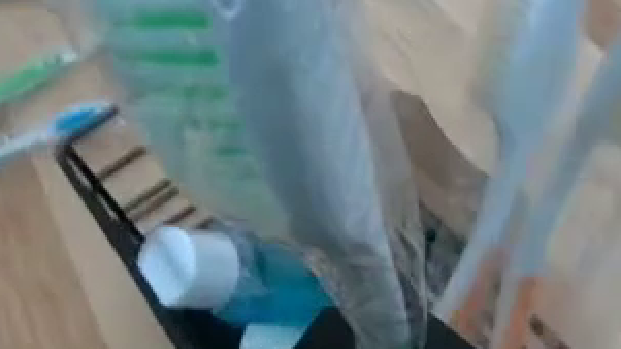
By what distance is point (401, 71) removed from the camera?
1.088 ft

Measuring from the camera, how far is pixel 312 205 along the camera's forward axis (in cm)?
8.5

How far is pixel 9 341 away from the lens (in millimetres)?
285

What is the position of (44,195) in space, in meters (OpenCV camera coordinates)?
(-0.129, 0.010, 0.325)

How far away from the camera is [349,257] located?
87 mm

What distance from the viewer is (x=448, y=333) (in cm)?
9.3

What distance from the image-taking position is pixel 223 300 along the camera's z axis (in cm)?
19.8

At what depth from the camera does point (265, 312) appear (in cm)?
21.2

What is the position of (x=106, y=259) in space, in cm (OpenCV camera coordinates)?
(-9.2, 3.8, 30.0)

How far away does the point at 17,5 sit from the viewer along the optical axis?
403 millimetres

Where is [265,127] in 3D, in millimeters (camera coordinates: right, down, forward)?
(-6, -6, 83)

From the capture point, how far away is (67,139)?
13.01 inches

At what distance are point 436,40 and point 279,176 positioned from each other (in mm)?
271

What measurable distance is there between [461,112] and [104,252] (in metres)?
0.176
